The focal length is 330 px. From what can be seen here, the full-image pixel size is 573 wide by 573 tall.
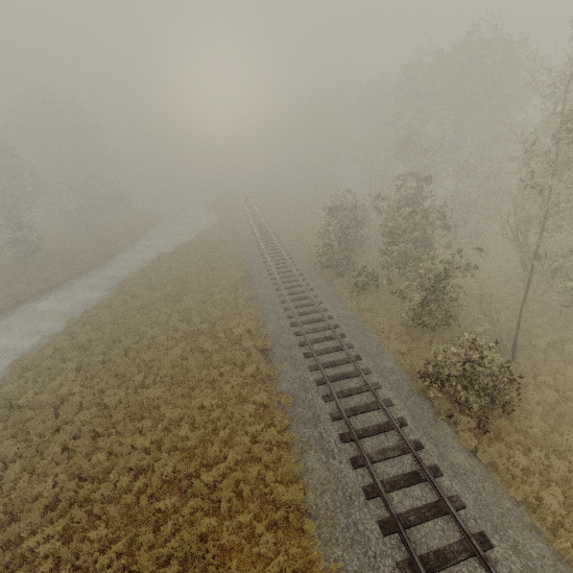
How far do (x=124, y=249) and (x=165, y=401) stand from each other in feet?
93.9

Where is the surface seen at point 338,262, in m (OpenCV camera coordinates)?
(3.93, -1.84, 24.78)

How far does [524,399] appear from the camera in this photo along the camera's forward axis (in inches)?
515

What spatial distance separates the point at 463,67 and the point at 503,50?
13.1ft

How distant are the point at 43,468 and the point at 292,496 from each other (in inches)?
366

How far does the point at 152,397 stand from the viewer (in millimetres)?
15155

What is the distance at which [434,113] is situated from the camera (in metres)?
27.7

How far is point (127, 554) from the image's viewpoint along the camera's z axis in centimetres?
1001

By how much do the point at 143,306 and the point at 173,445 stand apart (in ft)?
40.7

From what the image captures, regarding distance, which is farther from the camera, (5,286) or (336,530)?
(5,286)

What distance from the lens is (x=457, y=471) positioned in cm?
1050

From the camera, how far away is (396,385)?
1409 cm

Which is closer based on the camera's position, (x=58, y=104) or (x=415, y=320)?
(x=415, y=320)

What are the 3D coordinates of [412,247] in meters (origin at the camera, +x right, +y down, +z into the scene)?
(7.41, -2.29, 19.19)

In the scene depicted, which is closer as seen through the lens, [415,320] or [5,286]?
[415,320]

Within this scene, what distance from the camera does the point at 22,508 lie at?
37.0 feet

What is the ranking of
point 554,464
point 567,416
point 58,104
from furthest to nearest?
point 58,104 → point 567,416 → point 554,464

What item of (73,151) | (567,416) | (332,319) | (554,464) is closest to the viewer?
(554,464)

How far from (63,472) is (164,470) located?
3496 mm

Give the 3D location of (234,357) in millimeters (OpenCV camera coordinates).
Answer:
(-2676, 3639, 17646)

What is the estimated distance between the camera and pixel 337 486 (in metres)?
10.5

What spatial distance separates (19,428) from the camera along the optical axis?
1476 centimetres
